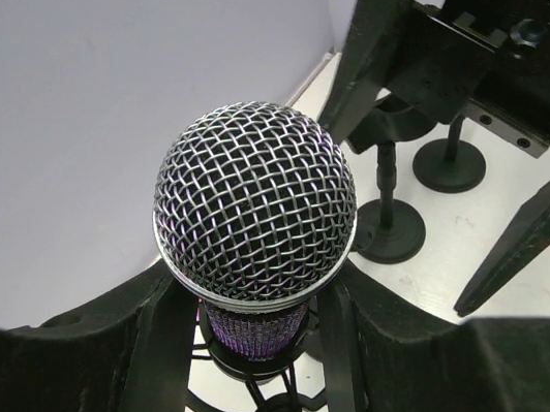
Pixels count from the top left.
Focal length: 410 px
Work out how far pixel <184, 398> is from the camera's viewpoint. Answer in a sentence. Pixel <184, 398> appears at a camera distance of 4.6 in.
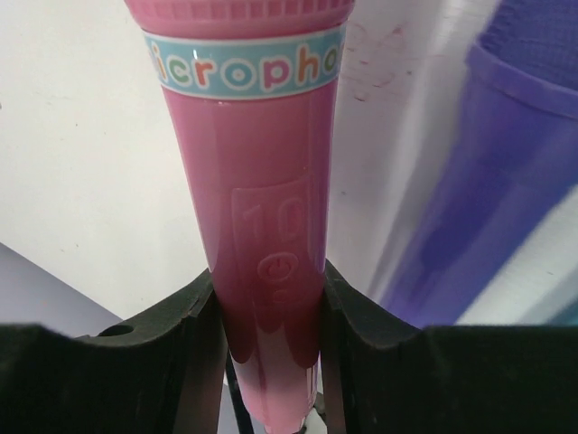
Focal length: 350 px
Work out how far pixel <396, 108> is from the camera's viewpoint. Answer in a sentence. Pixel <396, 108> appears at a camera distance of 5.4 in.
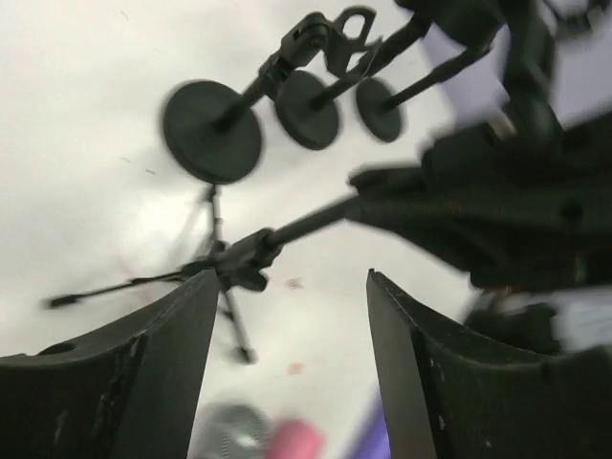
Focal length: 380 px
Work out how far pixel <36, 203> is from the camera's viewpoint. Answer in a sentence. Pixel <36, 203> appears at a camera distance of 11.4 in.
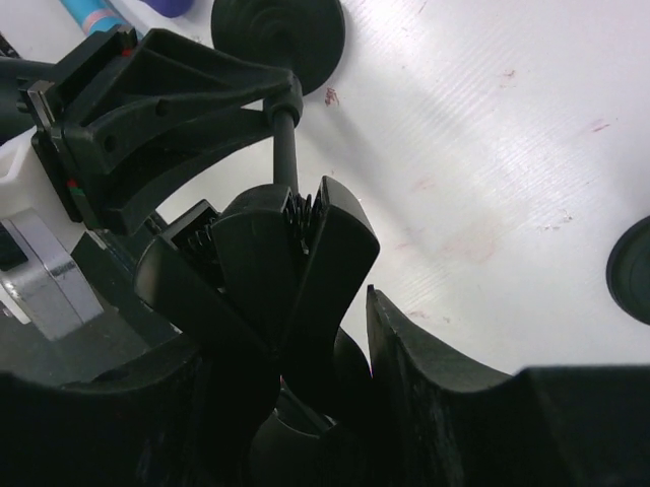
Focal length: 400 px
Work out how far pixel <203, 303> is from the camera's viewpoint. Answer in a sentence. Pixel <203, 303> appears at a camera distance of 3.8 in.
